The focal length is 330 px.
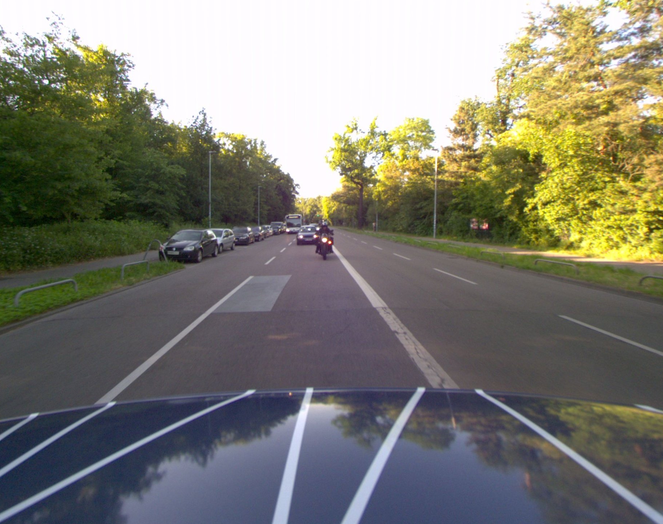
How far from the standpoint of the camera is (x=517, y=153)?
67.6 feet

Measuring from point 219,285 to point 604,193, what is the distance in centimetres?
1779

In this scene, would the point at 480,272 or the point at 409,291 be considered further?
the point at 480,272

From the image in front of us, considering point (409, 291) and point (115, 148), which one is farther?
point (115, 148)

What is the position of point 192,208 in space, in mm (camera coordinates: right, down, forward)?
(-12852, -4990, 29163)

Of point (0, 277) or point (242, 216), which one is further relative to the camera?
point (242, 216)

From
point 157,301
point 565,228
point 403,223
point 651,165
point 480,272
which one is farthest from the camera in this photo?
point 403,223

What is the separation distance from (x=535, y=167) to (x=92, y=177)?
2199 centimetres

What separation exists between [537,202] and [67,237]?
22.5 m

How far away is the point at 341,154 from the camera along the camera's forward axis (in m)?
55.5

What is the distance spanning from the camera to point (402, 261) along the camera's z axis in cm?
1587

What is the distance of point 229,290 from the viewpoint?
8.65m

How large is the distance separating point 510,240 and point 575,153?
8248 mm

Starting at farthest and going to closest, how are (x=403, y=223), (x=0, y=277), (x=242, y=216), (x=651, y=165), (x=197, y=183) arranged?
1. (x=242, y=216)
2. (x=403, y=223)
3. (x=197, y=183)
4. (x=651, y=165)
5. (x=0, y=277)

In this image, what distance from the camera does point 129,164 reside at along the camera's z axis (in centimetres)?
2287

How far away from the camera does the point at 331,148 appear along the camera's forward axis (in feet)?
211

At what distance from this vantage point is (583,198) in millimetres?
15659

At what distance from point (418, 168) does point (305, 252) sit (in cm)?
3197

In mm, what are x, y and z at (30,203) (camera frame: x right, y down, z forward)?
(-9436, -1808, 9577)

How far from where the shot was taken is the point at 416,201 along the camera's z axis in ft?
122

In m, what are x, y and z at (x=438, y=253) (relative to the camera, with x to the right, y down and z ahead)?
(6.25, -0.60, 19.96)

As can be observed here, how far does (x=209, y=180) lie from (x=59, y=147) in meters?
28.5

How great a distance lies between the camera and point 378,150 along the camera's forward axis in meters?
56.6
